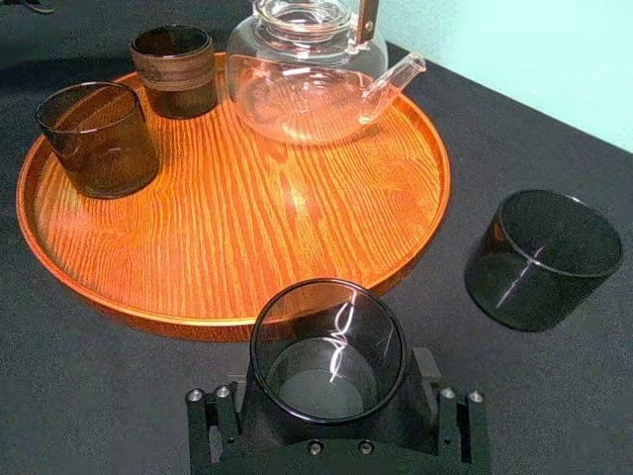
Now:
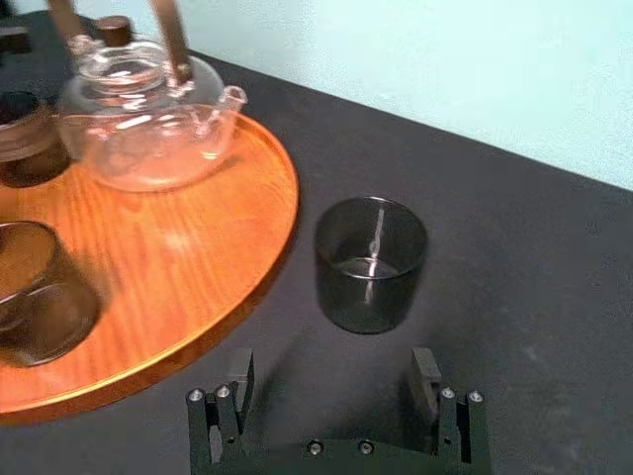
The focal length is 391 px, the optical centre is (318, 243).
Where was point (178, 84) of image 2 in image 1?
[358, 42]
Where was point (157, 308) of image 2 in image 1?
[306, 259]
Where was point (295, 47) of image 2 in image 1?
[445, 25]
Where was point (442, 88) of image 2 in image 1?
[610, 92]
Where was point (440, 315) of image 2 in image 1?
[597, 327]
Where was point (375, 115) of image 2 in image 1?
[520, 109]
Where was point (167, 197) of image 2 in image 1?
[311, 153]
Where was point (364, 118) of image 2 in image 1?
[508, 110]
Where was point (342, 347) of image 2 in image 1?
[493, 337]
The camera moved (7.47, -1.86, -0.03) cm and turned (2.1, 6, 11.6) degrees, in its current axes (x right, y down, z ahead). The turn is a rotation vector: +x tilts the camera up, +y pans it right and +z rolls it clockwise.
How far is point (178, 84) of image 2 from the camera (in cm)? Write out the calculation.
In image 1: (358, 42)
Lens distortion: small
With the camera's turn undone = (358, 42) rotated by (-2.1, -6, -11.6) degrees = (278, 60)
Parallax in x = 278 - 178 = 100 px
Pixels from centre = 278 - 318 = -40 px
Depth = (focal length * move right - pixels from centre * move ahead) / parallax = (391 * 7.47 - (-40) * (-0.03)) / 100 = (2920.77 - 1.2) / 100 = 2919.57 / 100 = 29.2 cm
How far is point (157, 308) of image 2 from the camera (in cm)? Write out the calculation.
In image 1: (306, 259)
Lens distortion: small
With the camera's turn undone = (306, 259) rotated by (-2.1, -6, -11.6) degrees = (270, 280)
Parallax in x = 270 - 157 = 113 px
Pixels from centre = 270 - 318 = -48 px
Depth = (focal length * move right - pixels from centre * move ahead) / parallax = (391 * 7.47 - (-48) * (-0.03)) / 113 = (2920.77 - 1.44) / 113 = 2919.33 / 113 = 25.8 cm
